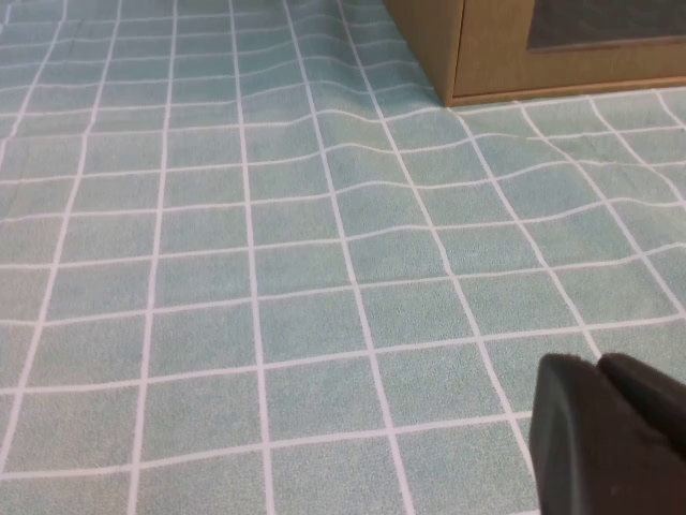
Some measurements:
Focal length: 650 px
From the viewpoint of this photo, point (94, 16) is 54cm away.
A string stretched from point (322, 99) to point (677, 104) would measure 24cm.
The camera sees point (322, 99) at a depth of 44cm.
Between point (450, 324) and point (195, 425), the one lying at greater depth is point (450, 324).
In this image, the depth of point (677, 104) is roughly 44cm.
